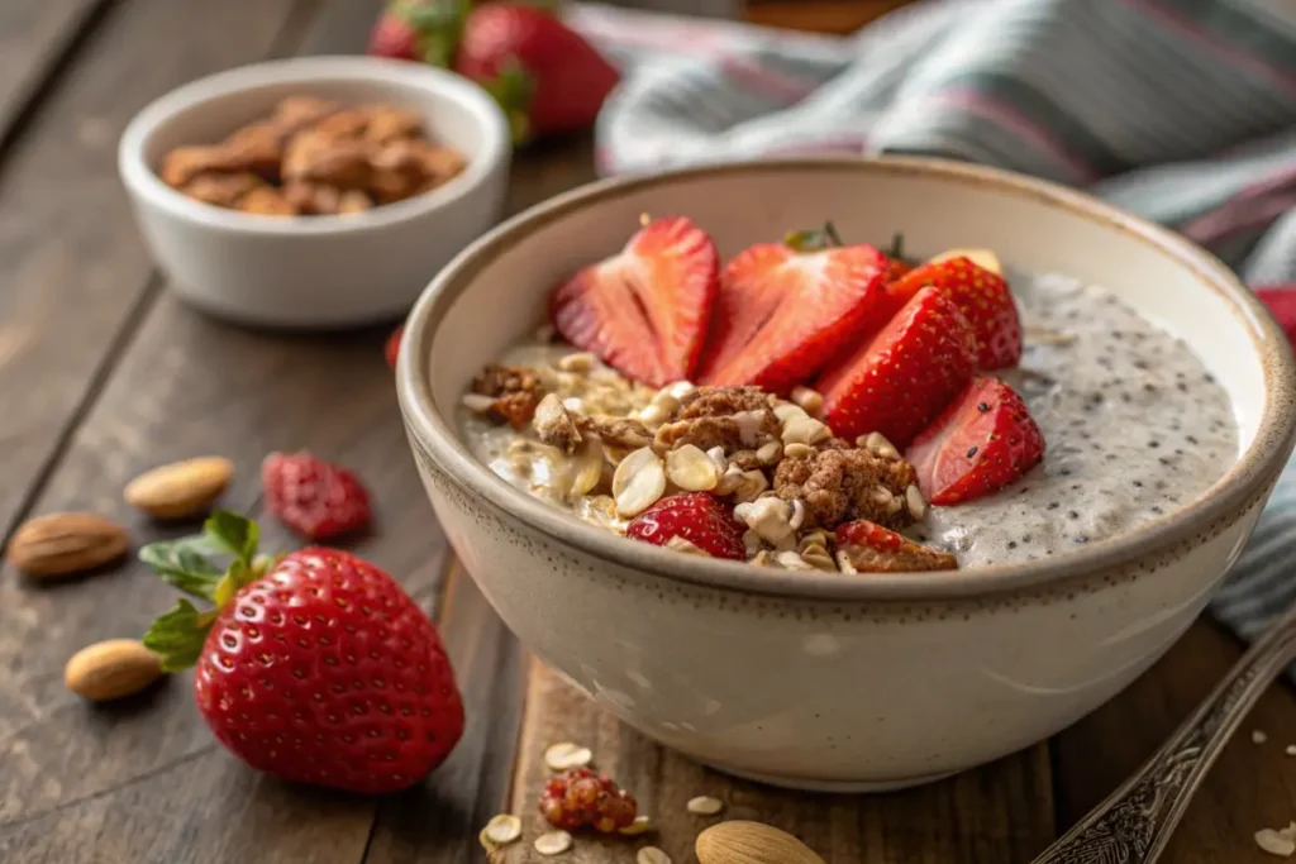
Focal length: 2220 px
[request] How wide do my fingers need to spread to hold the small white bowl at (313, 244) (cm)?
[reply] Somewhere near 7.8 cm.
[request] How wide do my fingers need to spread to hold the sliced strawberry at (790, 310) (cm)?
[reply] Somewhere near 2.3 cm.
[request] How wide do my fingers need to spread to hold the whole strawberry at (309, 660) (cm)?
[reply] Somewhere near 3.6 cm.
[request] length the sliced strawberry at (790, 310) please
(Unit: cm)
[reply] Roughly 3.6 cm at its longest.
[request] Please, the length of the whole strawberry at (309, 660) (cm)?
[reply] I make the whole strawberry at (309, 660) about 5.7 cm.
